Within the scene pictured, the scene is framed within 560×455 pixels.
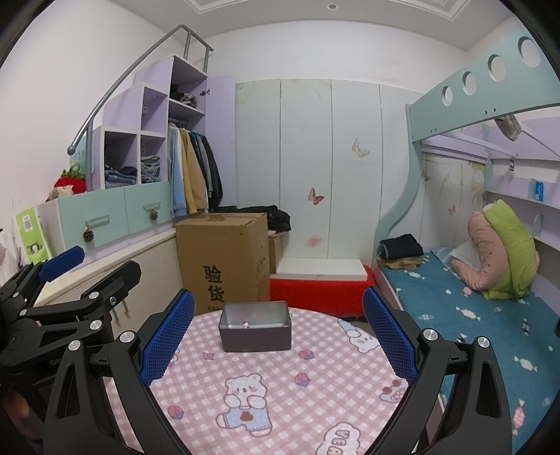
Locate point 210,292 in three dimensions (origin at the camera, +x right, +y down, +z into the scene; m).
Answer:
(-0.368, 0.330, 1.143)

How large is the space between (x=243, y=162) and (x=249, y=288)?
1024mm

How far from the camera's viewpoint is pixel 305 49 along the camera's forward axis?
51.64 inches

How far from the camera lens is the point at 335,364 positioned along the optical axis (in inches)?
13.90

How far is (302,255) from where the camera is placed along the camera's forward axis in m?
1.76

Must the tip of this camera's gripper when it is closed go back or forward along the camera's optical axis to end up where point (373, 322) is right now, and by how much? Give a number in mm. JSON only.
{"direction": "back", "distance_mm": 34}

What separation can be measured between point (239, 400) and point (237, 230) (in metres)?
0.79

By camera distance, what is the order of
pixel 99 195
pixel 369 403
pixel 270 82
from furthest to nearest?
1. pixel 270 82
2. pixel 99 195
3. pixel 369 403

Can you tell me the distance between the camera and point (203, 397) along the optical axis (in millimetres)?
276

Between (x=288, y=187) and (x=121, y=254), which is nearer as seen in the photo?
(x=121, y=254)

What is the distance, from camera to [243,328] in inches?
15.00

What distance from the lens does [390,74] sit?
1240 mm

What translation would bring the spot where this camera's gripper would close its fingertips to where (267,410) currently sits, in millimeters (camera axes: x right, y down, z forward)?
(-16, 246, 130)

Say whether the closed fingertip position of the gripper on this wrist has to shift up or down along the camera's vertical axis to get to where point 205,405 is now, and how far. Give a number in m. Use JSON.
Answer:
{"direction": "down", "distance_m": 0.248}

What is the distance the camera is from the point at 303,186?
1624mm

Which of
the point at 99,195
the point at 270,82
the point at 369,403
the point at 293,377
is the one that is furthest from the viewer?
the point at 270,82

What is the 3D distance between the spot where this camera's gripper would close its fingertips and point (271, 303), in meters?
0.37

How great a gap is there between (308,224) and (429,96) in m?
1.32

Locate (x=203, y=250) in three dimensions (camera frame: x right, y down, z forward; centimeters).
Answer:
(-37.8, 9.2, 108.0)

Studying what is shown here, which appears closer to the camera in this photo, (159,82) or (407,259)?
(159,82)

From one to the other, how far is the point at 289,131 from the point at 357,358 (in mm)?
1562

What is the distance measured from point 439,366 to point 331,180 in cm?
162.8

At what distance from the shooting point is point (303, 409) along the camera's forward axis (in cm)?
25.7

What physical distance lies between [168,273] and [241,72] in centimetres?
166.0

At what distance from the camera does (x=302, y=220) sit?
1.69 metres

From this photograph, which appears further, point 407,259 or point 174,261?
point 407,259

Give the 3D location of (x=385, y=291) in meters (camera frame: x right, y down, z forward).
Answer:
(0.713, 0.379, 1.256)
